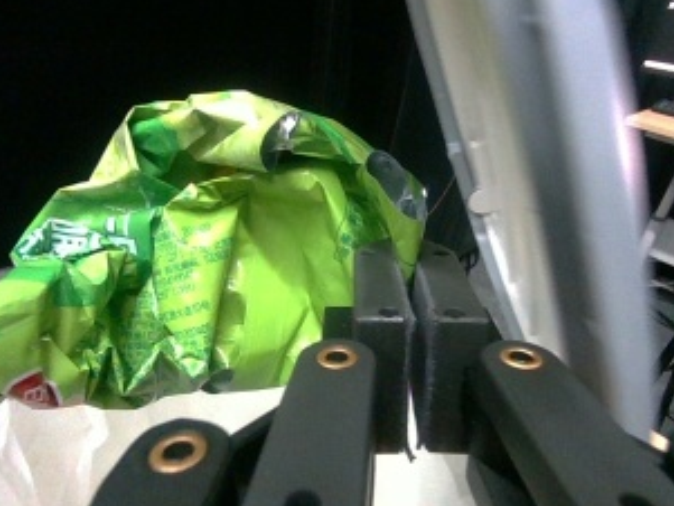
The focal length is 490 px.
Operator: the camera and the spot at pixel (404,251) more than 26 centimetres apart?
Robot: nope
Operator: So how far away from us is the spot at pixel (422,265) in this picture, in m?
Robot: 0.099 metres
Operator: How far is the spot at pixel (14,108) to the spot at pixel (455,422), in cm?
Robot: 139.0 centimetres
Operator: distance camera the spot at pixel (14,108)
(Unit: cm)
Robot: 116.8 centimetres
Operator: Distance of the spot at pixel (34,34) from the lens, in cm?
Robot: 112.4 centimetres
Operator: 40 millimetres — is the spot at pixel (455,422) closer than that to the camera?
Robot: nope
